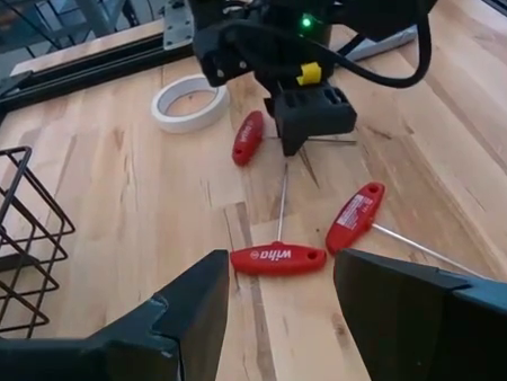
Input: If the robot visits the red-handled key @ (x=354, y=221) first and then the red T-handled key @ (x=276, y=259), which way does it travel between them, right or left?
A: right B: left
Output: B: left
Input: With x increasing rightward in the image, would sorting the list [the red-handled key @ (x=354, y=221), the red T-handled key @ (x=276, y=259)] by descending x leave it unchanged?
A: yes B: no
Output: A: yes
